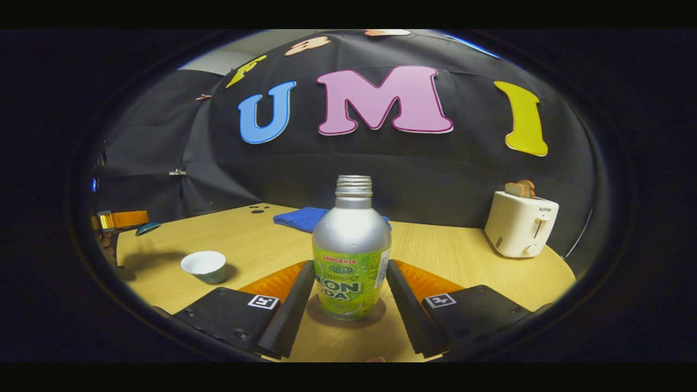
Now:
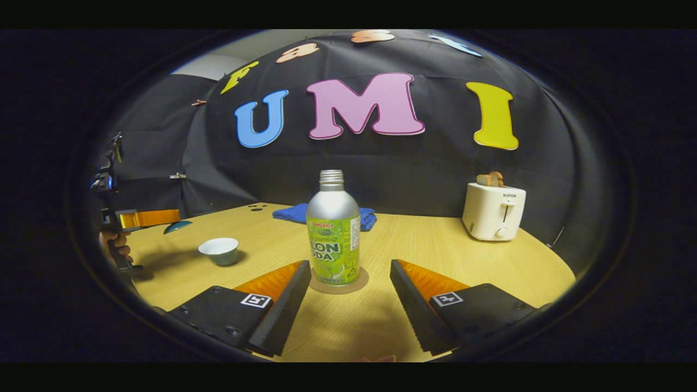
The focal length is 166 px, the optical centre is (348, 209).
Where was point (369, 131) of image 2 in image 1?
[388, 127]
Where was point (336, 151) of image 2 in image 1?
[349, 149]
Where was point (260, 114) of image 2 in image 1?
[264, 107]
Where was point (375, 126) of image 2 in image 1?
[396, 122]
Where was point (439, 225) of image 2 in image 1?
[461, 238]
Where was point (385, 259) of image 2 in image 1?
hidden
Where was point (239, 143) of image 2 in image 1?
[241, 139]
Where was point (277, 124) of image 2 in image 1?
[282, 118]
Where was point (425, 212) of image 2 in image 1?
[445, 222]
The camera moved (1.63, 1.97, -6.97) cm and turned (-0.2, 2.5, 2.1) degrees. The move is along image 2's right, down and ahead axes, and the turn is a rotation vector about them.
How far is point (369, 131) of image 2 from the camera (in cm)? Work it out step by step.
In image 1: (388, 127)
Lens distortion: too large to triangulate
Depth ≈ 45.0 cm
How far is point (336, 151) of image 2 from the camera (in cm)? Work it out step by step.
In image 1: (349, 149)
Lens distortion: too large to triangulate
Depth ≈ 51.6 cm
